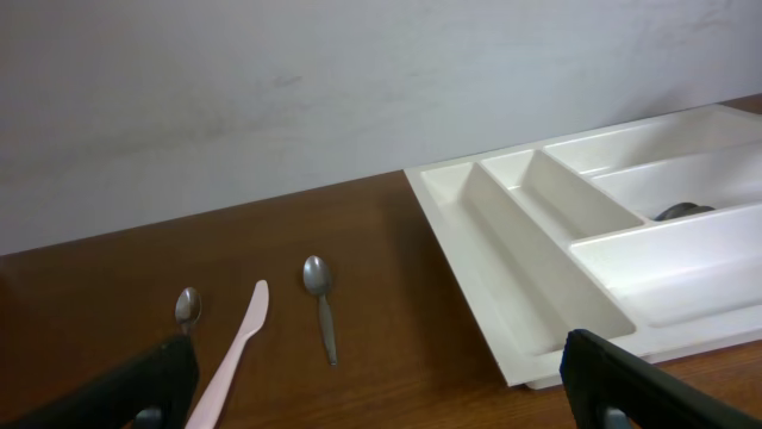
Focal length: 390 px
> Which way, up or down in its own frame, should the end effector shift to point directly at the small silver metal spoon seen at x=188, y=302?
down
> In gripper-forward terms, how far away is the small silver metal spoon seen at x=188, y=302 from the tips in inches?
9.8 inches
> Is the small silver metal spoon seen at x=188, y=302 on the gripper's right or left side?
left
